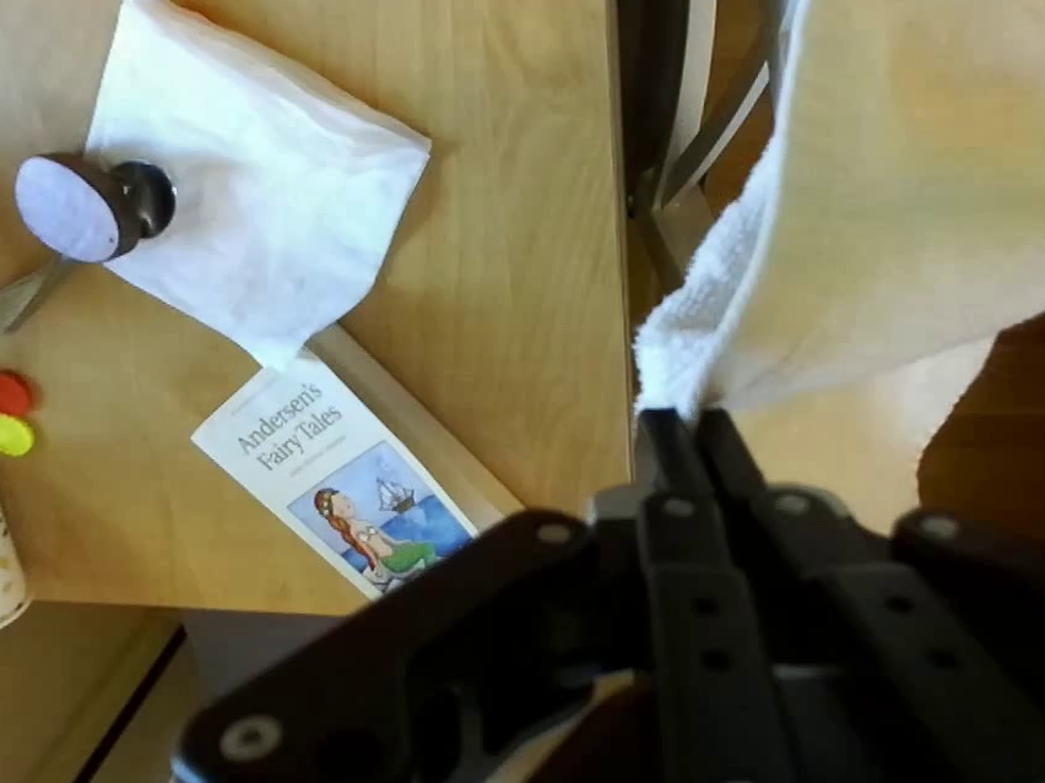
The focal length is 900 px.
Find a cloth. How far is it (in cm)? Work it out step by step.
Position in the image: (291, 164)
Edge pixels: (95, 113), (380, 267)
Apparent size = sqrt((380 - 95)**2 + (267 - 113)**2) = 324 px
Real size ~ 17.3 cm
Depth = focal length * real size / apparent size = 900 * 17.3 / 324 = 48.1 cm
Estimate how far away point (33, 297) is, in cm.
54.5
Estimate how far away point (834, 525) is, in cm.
12.4
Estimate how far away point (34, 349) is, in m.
0.57
